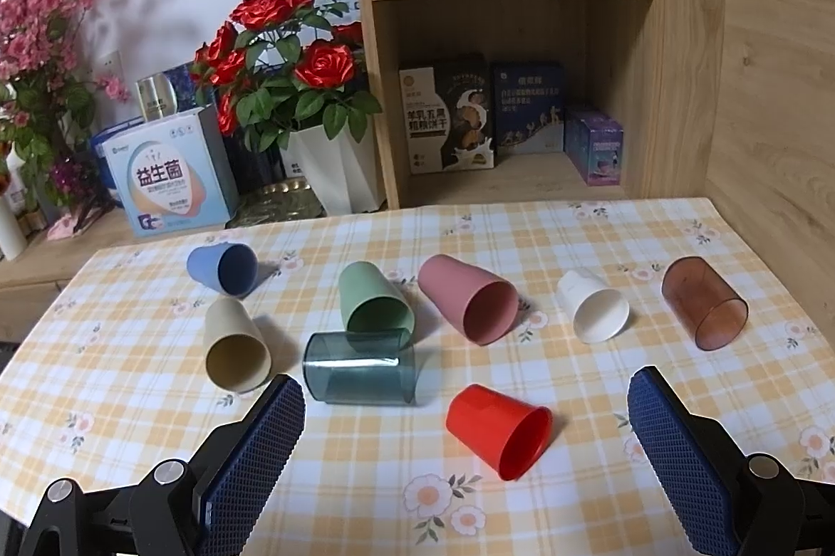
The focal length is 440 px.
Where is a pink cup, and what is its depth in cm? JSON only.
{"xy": [452, 283], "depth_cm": 44.7}
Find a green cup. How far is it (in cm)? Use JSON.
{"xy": [364, 280], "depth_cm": 45.2}
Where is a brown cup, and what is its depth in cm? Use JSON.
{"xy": [709, 309], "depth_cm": 38.6}
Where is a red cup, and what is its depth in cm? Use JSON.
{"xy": [506, 431], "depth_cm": 29.7}
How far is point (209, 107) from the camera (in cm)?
71.7
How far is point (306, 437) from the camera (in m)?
0.365
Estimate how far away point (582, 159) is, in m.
0.823
